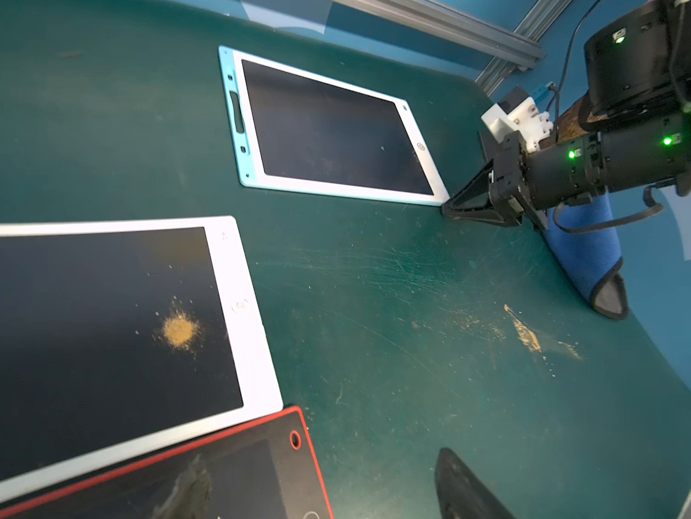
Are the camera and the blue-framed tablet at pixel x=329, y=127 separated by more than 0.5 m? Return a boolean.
false

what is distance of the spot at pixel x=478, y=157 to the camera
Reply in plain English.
Looks like 0.530 m.

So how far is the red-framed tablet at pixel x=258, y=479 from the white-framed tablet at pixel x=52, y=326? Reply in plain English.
Estimated: 0.152 m.

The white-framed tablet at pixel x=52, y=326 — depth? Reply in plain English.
Somewhere near 0.165 m.

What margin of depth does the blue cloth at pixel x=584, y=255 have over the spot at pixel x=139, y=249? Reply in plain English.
0.252 m behind.

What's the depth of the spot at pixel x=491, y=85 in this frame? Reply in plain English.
0.674 m from the camera.

